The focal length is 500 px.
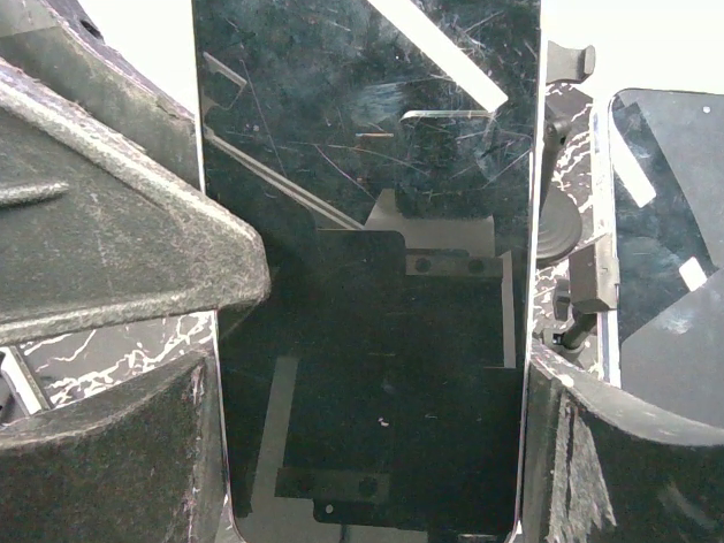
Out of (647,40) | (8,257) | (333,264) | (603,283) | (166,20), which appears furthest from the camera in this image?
(166,20)

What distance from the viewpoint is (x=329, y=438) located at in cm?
11.7

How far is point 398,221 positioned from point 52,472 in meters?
0.071

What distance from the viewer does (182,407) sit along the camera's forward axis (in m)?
0.100

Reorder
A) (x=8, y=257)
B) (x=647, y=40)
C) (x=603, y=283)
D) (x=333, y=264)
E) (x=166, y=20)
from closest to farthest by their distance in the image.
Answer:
(x=8, y=257), (x=333, y=264), (x=603, y=283), (x=647, y=40), (x=166, y=20)

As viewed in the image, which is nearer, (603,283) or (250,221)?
(250,221)

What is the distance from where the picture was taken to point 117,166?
3.27 inches

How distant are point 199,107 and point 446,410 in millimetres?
84

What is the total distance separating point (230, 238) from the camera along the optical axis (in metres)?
0.087

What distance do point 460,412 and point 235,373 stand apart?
0.052m

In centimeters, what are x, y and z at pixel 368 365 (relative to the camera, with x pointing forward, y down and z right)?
(11.2, 2.1, 0.2)

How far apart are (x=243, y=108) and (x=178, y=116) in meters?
0.027

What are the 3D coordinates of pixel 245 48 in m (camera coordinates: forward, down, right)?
(0.101, -0.044, -0.023)

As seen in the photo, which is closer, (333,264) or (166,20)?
(333,264)

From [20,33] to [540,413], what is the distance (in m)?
0.143

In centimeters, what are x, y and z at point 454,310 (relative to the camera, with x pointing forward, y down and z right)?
(10.7, 0.8, 2.0)

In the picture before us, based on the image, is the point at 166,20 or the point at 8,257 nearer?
the point at 8,257

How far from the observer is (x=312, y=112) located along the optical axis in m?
0.102

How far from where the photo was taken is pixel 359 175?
0.338 feet

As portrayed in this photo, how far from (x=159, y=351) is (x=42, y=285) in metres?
0.457

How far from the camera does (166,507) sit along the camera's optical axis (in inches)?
3.66

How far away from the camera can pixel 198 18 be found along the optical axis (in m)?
0.099

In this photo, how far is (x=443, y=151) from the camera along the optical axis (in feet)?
0.329
